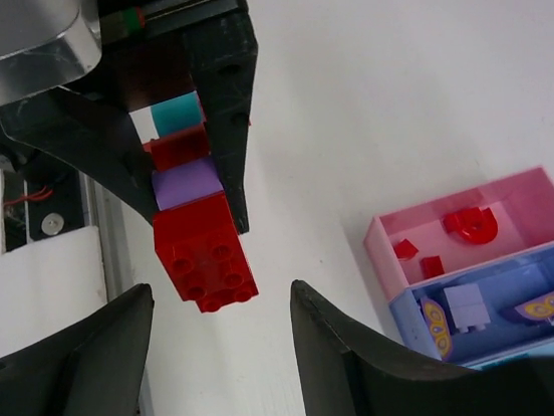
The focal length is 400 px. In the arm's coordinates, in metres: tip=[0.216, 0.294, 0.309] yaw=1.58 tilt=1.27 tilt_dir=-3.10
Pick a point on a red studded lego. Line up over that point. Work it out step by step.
Red studded lego: at (198, 247)
Going straight down, the gripper lands at: (228, 305)
Error right in the picture ≈ -0.008 m
Error up in the picture ≈ 0.017 m
Picture right, in the arm's axes = (cos(yaw), sin(yaw)) = (cos(1.58), sin(1.58)) = (-0.009, 1.000)
Picture up, in the arm's axes = (-sin(yaw), cos(yaw)) = (-1.000, -0.009)
Move = error right * picture right + error up * picture up = -0.008 * (-0.009, 1.000) + 0.017 * (-1.000, -0.009) = (-0.017, -0.008) m
New position = tip + move = (0.216, 0.294) + (-0.017, -0.008) = (0.199, 0.286) m
Length of the move = sqrt((-0.017)^2 + (-0.008)^2) = 0.019 m
Lined up before moving (within 0.02 m)? 0.019 < 0.02, so yes
